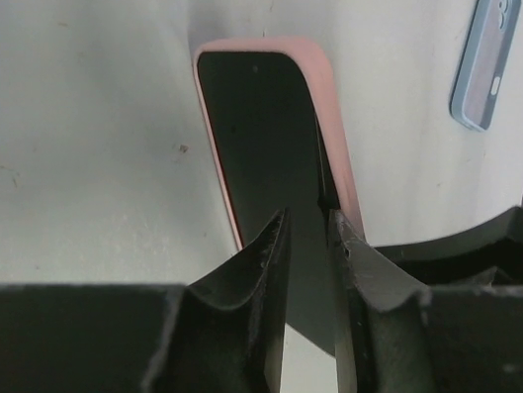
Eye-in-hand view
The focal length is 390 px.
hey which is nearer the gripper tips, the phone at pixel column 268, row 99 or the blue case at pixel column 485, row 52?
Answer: phone
